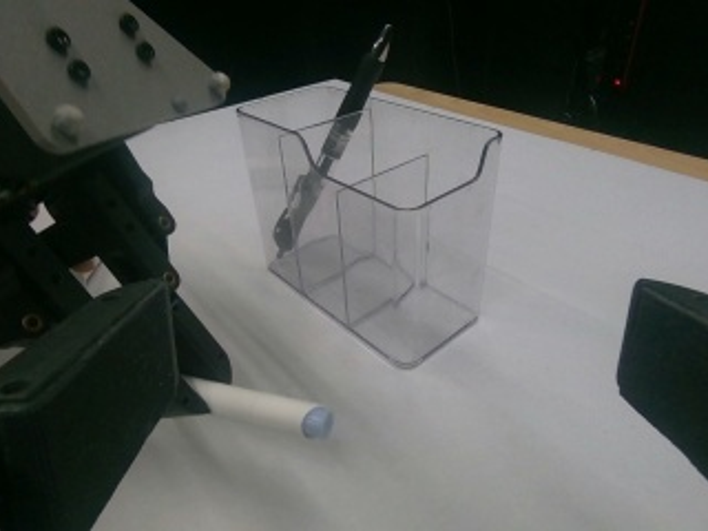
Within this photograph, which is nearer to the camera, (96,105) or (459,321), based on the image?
(96,105)

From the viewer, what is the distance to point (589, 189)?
15.00 inches

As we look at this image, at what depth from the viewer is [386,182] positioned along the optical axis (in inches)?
9.14

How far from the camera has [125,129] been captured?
0.391 feet

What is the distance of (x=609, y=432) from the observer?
0.198 metres

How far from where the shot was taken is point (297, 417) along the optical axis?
170 millimetres

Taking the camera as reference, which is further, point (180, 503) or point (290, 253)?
point (290, 253)

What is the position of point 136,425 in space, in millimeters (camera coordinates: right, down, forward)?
(-34, 25, 74)

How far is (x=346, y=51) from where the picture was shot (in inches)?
51.67

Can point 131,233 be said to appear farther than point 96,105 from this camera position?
Yes

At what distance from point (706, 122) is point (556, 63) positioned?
21.84 inches

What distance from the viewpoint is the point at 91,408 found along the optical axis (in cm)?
6.3

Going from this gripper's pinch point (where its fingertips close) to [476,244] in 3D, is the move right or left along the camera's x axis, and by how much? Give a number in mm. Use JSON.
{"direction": "right", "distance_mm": 50}

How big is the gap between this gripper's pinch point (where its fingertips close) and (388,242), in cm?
8.6

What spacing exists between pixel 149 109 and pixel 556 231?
0.282 meters

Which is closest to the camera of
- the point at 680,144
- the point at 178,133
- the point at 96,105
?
the point at 96,105

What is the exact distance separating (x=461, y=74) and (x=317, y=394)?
1.554 metres

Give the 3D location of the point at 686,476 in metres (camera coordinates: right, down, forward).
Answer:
(0.125, 0.079, 0.182)

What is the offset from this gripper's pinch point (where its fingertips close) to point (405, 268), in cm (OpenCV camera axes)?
(1.5, -0.5, 8.7)

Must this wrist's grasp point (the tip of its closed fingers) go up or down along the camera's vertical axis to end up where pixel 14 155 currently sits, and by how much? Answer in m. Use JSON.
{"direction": "up", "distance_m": 0.036}

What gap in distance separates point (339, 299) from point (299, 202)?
5.4 centimetres

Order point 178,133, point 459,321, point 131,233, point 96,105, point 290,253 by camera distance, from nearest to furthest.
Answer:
1. point 96,105
2. point 131,233
3. point 459,321
4. point 290,253
5. point 178,133

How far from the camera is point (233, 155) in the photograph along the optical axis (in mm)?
474

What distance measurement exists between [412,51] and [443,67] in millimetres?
132

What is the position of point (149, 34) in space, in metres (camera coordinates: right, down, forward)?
(-0.056, -0.063, 0.129)

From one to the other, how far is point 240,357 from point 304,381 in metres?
0.039

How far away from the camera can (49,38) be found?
107 mm
